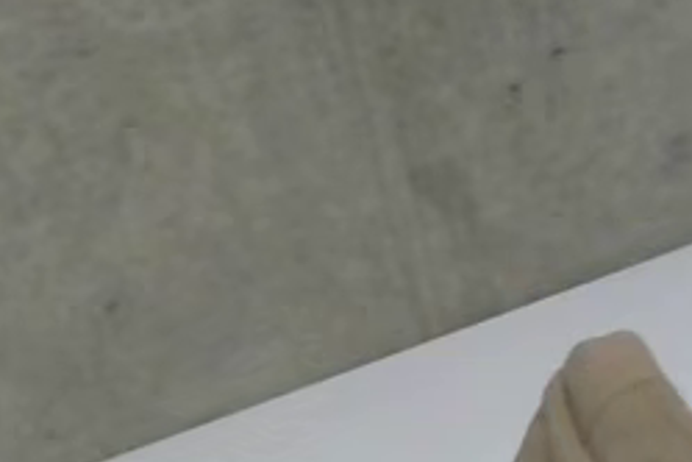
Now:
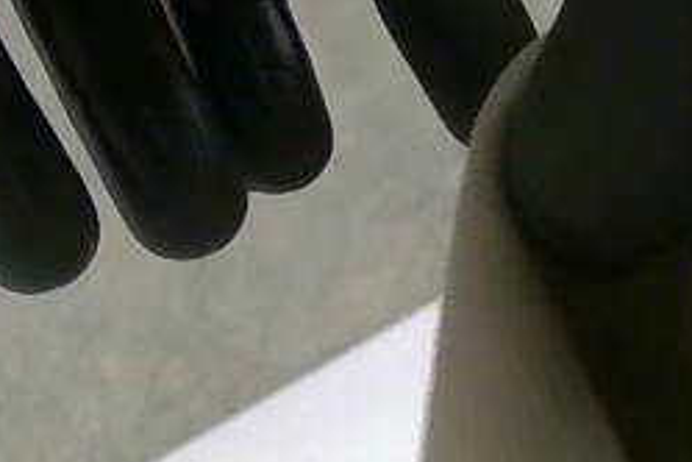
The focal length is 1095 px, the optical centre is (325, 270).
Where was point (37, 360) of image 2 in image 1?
out of view
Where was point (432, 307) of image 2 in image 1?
[312, 387]
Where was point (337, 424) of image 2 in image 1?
out of view
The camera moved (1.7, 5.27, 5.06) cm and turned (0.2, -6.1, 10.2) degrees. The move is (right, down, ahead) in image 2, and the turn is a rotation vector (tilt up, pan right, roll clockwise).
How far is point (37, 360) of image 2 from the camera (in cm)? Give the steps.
In image 1: out of view, so can't triangulate
Estimated depth ≈ 68.2 cm
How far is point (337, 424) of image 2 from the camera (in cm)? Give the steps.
In image 1: out of view, so can't triangulate
Estimated depth ≈ 61.1 cm
